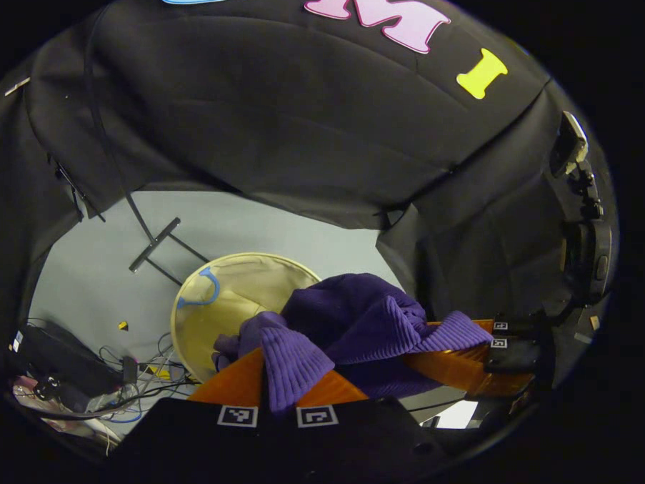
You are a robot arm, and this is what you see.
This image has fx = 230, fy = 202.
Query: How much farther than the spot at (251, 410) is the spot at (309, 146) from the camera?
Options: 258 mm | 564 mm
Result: 564 mm
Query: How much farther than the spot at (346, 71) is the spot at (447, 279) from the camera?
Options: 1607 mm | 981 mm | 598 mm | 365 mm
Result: 365 mm
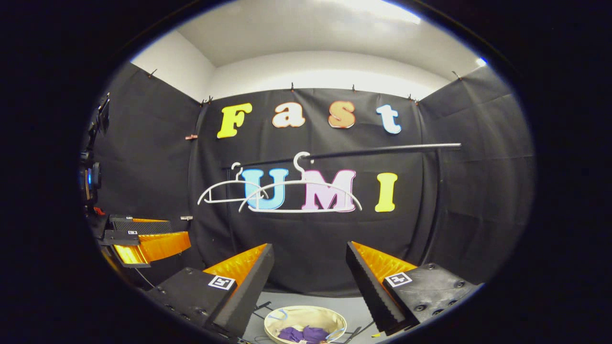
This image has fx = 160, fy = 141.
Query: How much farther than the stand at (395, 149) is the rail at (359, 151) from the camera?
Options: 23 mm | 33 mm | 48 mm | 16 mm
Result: 48 mm
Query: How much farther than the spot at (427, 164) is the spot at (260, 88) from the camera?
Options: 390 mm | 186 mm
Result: 390 mm
